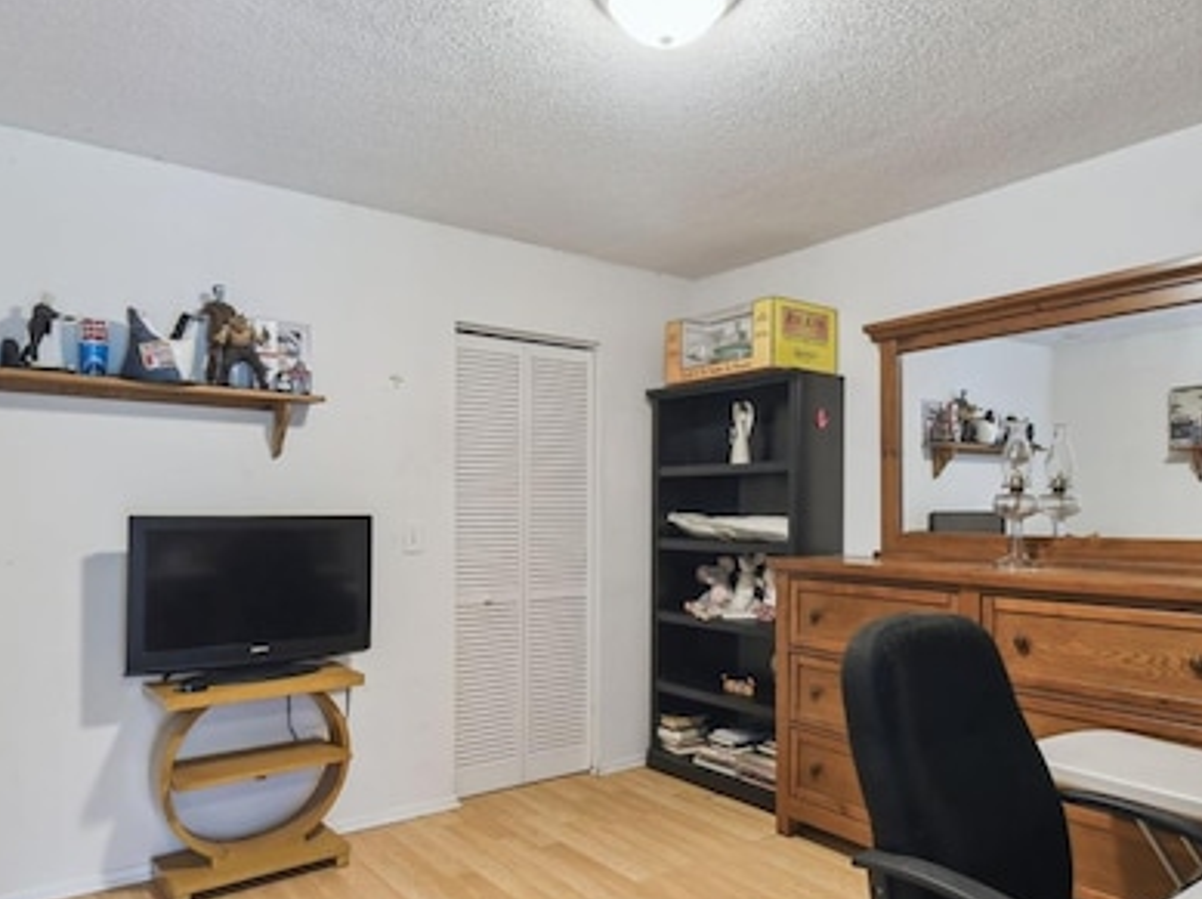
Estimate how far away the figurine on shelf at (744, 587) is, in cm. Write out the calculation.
Edge pixels: (753, 556), (742, 620)
Actual size ~ 29.9 cm
Size in pixels = sqrt((753 - 742)**2 + (620 - 556)**2) = 65 px
Focal length ~ 880 px
Depth = focal length * actual size / size in pixels = 880 * 29.9 / 65 = 404.8 cm
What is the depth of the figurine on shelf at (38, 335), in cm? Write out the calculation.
Edge pixels: (50, 301), (21, 362)
Actual size ~ 20.6 cm
Size in pixels = sqrt((50 - 21)**2 + (362 - 301)**2) = 68 px
Depth = focal length * actual size / size in pixels = 880 * 20.6 / 68 = 266.6 cm
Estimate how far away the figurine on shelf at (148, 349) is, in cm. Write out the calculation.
Edge pixels: (135, 309), (135, 380)
Actual size ~ 23.0 cm
Size in pixels = 380 - 309 = 71 px
Depth = focal length * actual size / size in pixels = 880 * 23.0 / 71 = 285.1 cm
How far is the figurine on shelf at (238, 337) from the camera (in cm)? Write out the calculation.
Edge pixels: (221, 285), (229, 386)
Actual size ~ 34.7 cm
Size in pixels = sqrt((229 - 221)**2 + (386 - 285)**2) = 101 px
Depth = focal length * actual size / size in pixels = 880 * 34.7 / 101 = 302.3 cm
